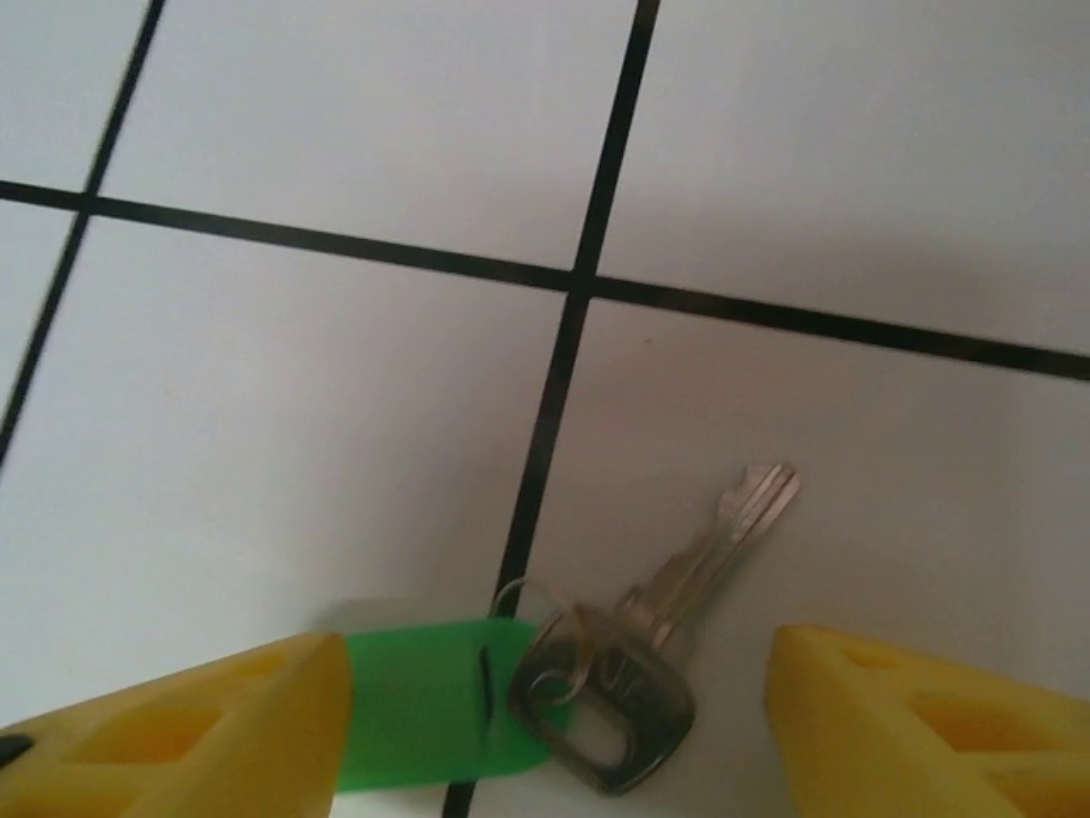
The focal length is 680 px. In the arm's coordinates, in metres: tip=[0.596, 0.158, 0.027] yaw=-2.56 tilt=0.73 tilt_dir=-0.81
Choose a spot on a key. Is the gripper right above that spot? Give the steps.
Key: at (690, 571)
Going straight down, the gripper lands at: (563, 661)
Offset right in the image: about 0.019 m
Offset up in the image: about 0.013 m
Image right, in the arm's axes = (cos(yaw), sin(yaw)) = (cos(-2.56), sin(-2.56)) = (-0.836, -0.549)
Image up, in the arm's axes = (-sin(yaw), cos(yaw)) = (0.549, -0.836)
Move = offset right * image right + offset up * image up = 0.019 * (-0.836, -0.549) + 0.013 * (0.549, -0.836) = (-0.009, -0.021) m
Goal = tip + move = (0.596, 0.158) + (-0.009, -0.021) = (0.587, 0.137) m
Length of the move = sqrt((-0.009)^2 + (-0.021)^2) = 0.023 m
Lined up (within 0.02 m)? 0.023 >= 0.02, so no
